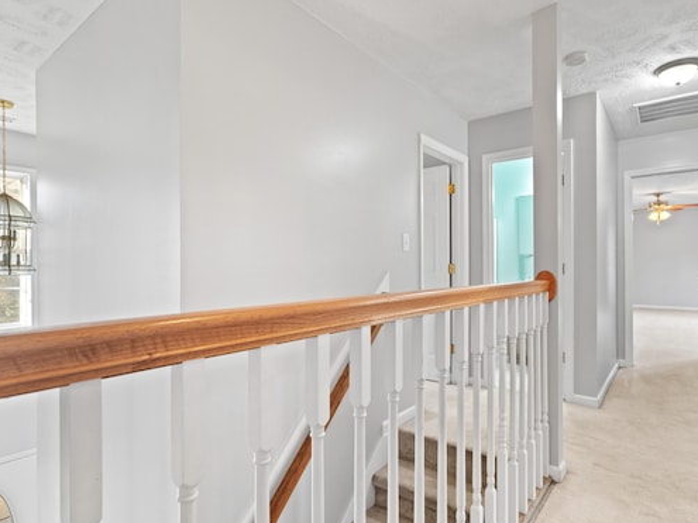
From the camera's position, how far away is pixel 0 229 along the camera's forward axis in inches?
115

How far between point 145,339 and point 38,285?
308cm

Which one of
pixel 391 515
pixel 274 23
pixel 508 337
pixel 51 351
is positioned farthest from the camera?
pixel 274 23

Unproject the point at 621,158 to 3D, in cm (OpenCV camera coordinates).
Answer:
(299, -112, 447)

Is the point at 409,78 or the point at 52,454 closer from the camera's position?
the point at 52,454

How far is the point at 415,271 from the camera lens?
3216 millimetres

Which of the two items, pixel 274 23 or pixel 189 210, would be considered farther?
pixel 274 23

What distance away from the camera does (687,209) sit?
919 cm

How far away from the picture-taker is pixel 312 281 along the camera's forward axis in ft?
7.67

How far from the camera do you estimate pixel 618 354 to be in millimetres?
4368

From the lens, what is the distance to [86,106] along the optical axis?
2378mm

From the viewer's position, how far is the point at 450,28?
2495 millimetres

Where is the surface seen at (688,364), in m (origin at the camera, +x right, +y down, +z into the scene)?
(3.78, 1.15, 4.42)

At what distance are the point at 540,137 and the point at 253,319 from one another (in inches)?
82.2

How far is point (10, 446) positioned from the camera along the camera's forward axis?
3.64 m

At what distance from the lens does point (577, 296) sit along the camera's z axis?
11.0 feet

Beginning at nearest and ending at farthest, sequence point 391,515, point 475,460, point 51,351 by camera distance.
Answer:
point 51,351
point 391,515
point 475,460

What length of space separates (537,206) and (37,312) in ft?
11.5

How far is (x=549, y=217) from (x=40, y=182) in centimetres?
329

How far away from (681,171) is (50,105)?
5.58 m

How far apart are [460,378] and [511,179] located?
427 cm

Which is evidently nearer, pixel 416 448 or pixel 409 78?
pixel 416 448

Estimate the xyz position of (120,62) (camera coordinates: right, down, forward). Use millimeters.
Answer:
(-1134, -986, 2111)
